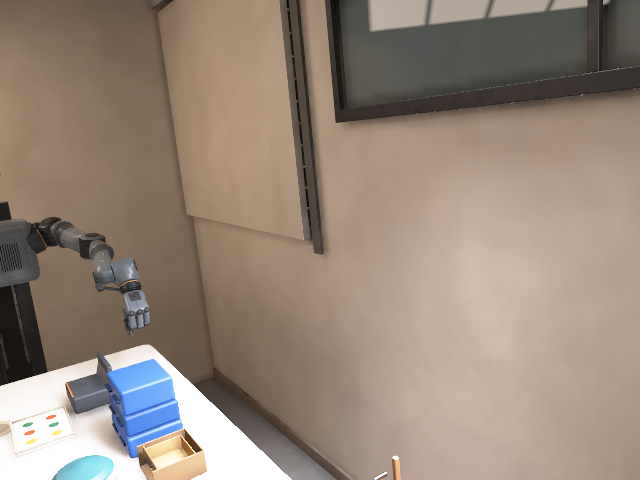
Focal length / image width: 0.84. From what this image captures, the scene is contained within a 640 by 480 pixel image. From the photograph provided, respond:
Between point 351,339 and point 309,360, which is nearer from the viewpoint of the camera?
point 351,339

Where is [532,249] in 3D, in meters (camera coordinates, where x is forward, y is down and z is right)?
(1.275, 0.023, 0.504)

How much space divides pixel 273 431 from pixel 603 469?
178.9cm

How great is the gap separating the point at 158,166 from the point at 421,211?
1971 millimetres

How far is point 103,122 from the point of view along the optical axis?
2.891 meters

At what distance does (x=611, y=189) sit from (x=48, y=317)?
2.737 meters

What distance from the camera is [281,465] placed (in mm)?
2433

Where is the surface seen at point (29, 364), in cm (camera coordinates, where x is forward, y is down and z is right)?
(234.5, 54.3, -126.6)

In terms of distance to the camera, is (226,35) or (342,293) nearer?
(342,293)

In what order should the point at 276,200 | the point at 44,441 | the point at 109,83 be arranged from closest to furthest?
the point at 44,441, the point at 276,200, the point at 109,83

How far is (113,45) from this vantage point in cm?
287.5

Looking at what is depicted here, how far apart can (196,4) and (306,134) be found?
104.1 centimetres

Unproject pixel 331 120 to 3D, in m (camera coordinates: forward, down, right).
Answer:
(1.857, -0.412, 0.040)

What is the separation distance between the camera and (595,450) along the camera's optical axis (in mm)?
1235

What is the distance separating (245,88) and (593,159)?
152.0 cm

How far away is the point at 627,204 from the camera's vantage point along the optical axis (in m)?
1.071

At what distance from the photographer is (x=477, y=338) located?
4.846 ft

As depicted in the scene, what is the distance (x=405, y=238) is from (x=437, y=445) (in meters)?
0.669

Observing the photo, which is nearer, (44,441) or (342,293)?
(44,441)

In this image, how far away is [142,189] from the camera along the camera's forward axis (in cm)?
304.4

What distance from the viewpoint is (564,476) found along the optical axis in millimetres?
1321

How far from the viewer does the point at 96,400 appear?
1585 mm

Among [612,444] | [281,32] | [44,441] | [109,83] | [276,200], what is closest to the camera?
[612,444]
